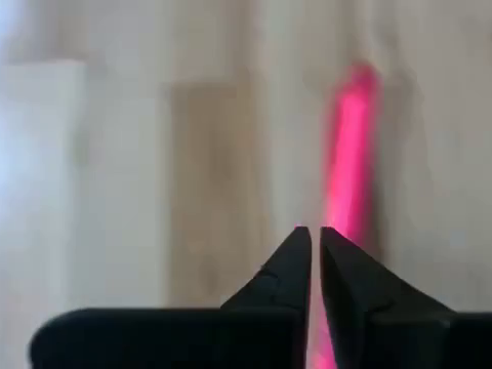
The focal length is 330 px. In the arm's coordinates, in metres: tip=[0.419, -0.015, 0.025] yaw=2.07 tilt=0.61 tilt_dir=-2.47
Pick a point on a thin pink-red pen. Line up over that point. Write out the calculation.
Thin pink-red pen: pixel (345, 174)
Where the gripper would land: (320, 248)
Offset right in the image ~ 0.011 m
Offset up in the image ~ 0.028 m
Image right, in the arm's axes = (cos(yaw), sin(yaw)) = (cos(2.07), sin(2.07)) = (-0.479, 0.878)
Image up, in the arm's axes = (-sin(yaw), cos(yaw)) = (-0.878, -0.479)
Move = offset right * image right + offset up * image up = 0.011 * (-0.479, 0.878) + 0.028 * (-0.878, -0.479) = (-0.030, -0.004) m
Goal = tip + move = (0.419, -0.015) + (-0.030, -0.004) = (0.389, -0.019) m
Length of the move = sqrt((-0.030)**2 + (-0.004)**2) = 0.030 m
Lined up to begin with (within 0.02 m)? 0.030 >= 0.02, so no
